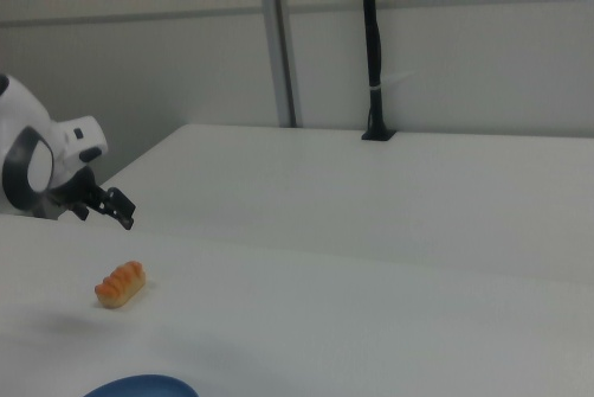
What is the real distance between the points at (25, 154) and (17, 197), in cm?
5.7
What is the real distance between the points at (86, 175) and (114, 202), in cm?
5.7
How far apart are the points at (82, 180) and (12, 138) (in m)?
0.174
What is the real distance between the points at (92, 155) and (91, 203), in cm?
11.0
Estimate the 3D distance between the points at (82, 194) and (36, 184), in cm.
16.4
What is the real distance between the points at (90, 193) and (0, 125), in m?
0.218
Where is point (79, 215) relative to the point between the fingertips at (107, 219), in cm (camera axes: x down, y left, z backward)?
-0.8, 4.6, 0.2
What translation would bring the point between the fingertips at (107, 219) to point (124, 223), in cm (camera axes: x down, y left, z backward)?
0.9, -3.8, 3.6
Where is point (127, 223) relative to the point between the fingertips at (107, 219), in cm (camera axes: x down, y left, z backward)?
0.9, -4.2, 3.7
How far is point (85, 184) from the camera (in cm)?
110.9
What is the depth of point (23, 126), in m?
0.952
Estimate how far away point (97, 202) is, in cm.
114.5
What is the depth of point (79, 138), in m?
1.056
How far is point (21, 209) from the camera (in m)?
0.951
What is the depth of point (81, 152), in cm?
104.8
